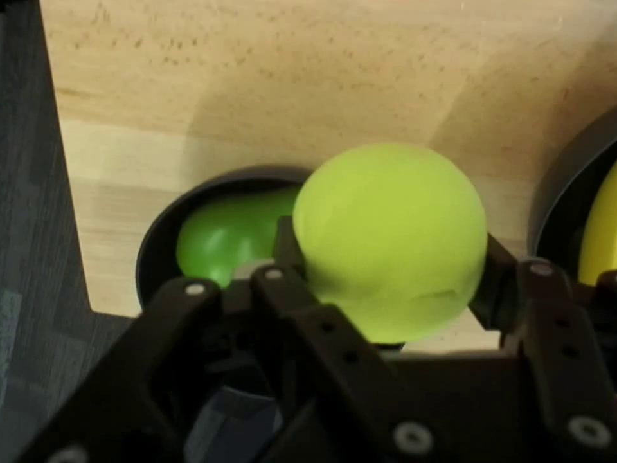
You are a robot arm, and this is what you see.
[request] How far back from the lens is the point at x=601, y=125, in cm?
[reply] 25.3
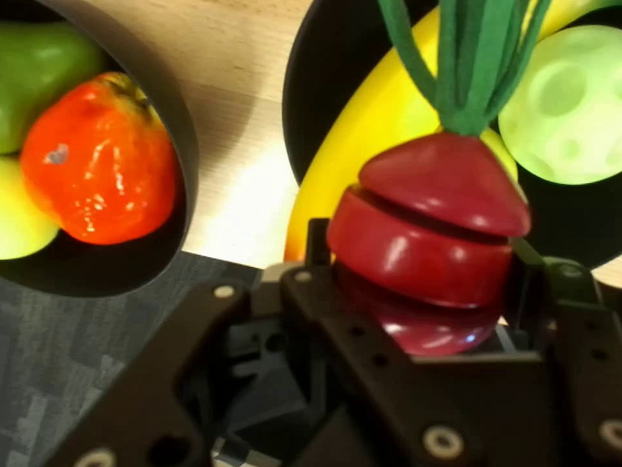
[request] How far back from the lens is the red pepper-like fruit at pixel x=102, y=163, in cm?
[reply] 22.3
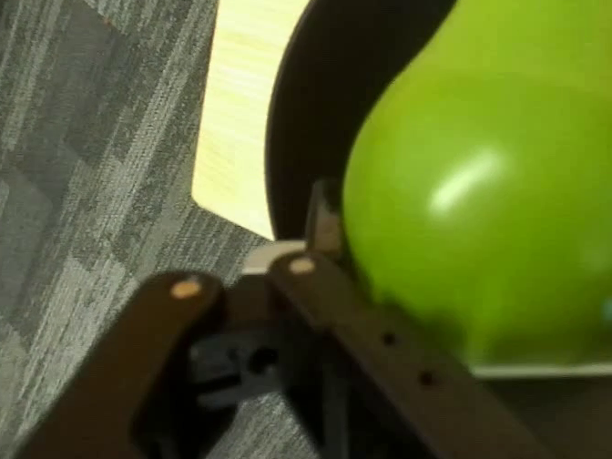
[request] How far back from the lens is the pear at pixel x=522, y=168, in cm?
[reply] 10.2
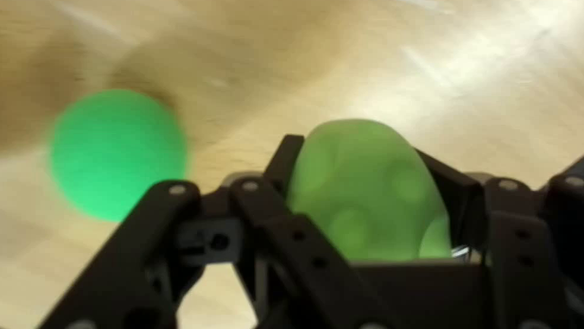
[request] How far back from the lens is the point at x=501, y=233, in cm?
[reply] 9.5
